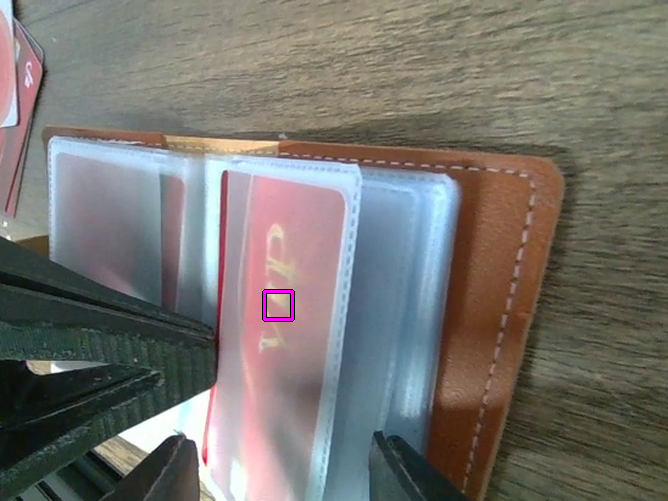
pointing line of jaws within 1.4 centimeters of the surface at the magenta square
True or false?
False.

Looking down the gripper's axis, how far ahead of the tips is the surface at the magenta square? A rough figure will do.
About 2 centimeters.

